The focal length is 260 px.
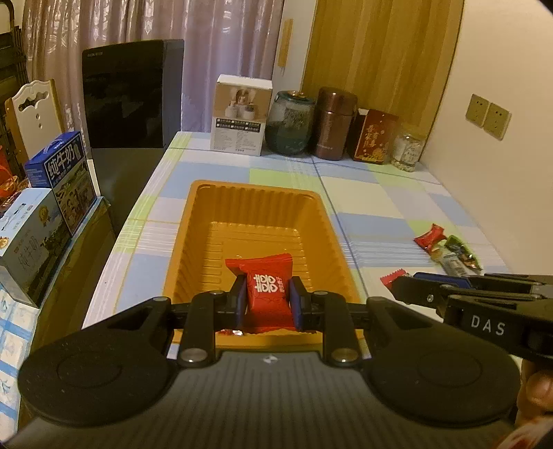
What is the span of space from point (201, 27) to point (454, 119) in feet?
4.48

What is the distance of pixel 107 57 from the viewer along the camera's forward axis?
22.95 inches

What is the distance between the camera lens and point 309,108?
0.62 metres

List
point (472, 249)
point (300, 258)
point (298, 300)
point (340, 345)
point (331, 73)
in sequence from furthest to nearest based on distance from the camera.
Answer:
1. point (331, 73)
2. point (472, 249)
3. point (300, 258)
4. point (298, 300)
5. point (340, 345)

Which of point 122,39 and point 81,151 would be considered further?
point 122,39

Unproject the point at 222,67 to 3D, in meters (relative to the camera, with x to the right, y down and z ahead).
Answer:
(-0.273, -0.895, 1.321)

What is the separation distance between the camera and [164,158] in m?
0.58

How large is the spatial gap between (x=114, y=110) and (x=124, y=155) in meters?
0.18

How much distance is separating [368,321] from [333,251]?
0.25 metres

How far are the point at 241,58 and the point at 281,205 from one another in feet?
4.09

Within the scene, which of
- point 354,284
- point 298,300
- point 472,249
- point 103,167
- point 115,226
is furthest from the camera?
point 115,226

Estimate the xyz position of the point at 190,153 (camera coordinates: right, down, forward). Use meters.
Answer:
(-0.198, -0.167, 0.621)

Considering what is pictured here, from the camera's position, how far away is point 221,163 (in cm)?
59.8

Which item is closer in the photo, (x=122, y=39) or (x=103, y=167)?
(x=103, y=167)

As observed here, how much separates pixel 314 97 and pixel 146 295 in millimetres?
665

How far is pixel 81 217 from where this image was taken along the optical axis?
2.359 ft

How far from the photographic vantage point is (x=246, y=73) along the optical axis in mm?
1353

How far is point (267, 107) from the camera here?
0.58 meters

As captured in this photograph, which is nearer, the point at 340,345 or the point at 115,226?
the point at 340,345

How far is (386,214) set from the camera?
0.54m

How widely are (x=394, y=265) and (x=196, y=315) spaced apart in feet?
1.37

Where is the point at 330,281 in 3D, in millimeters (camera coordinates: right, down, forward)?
(80, 81, 325)

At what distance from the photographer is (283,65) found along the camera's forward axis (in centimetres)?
92.9
